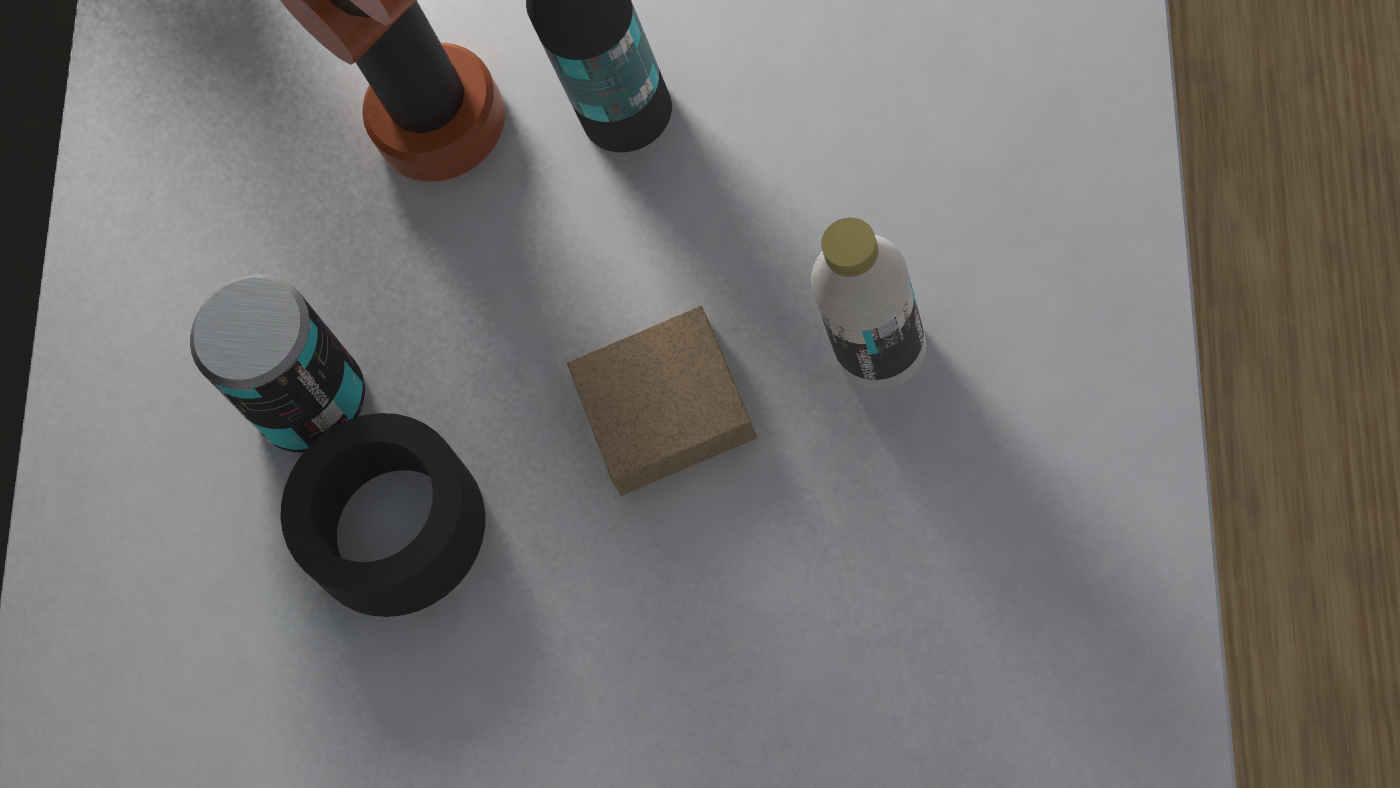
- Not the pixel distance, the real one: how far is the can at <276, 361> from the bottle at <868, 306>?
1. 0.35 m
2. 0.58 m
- 1
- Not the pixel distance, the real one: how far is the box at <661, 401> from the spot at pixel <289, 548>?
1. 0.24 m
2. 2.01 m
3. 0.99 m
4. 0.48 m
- 1
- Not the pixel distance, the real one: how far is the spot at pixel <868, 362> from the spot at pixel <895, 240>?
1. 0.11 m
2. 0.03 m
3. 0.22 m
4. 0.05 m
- 1
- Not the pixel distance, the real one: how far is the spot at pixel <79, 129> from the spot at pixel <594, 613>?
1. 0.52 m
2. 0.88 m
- 1
